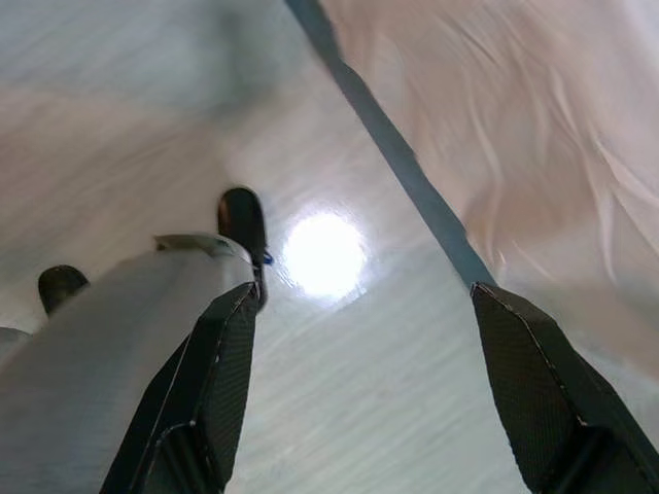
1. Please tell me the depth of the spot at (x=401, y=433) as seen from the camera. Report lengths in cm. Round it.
68 cm
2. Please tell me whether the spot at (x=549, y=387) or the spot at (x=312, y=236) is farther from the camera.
the spot at (x=312, y=236)
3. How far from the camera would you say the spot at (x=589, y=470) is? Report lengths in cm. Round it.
7 cm
